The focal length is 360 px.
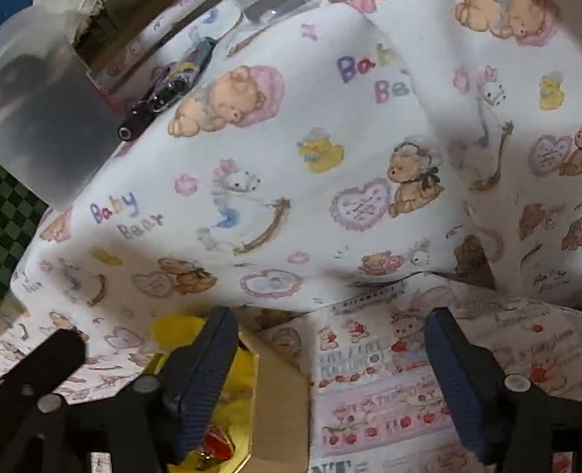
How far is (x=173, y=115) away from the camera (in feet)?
0.434

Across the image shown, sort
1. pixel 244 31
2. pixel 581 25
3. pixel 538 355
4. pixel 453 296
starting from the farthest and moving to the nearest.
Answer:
pixel 453 296, pixel 244 31, pixel 538 355, pixel 581 25

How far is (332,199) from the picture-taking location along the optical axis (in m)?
0.152

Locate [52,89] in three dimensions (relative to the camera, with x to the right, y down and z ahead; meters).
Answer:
(-0.132, -0.076, 0.149)

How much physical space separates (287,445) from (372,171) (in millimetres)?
132

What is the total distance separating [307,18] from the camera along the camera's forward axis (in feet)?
0.350

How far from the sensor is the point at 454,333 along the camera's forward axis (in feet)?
0.316

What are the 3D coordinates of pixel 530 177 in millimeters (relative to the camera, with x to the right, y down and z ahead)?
(116, -28, 144)

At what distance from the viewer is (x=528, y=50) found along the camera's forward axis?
10.0 cm

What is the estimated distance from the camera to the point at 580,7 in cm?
8.4

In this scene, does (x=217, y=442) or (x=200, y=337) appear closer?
(x=200, y=337)

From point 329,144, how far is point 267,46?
0.045m

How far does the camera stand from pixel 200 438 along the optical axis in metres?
0.080

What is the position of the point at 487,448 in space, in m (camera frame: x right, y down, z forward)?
(0.041, 0.047, 0.059)

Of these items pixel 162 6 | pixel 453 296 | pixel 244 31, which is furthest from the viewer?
pixel 162 6

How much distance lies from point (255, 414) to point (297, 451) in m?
0.033

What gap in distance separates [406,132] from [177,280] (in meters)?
0.147

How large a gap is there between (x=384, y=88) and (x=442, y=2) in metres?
0.040

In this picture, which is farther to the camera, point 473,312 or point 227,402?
point 227,402

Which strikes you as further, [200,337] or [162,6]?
[162,6]

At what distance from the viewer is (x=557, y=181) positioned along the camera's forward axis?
0.480 feet

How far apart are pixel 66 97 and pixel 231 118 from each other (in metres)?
0.111

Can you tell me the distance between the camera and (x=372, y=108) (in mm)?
126
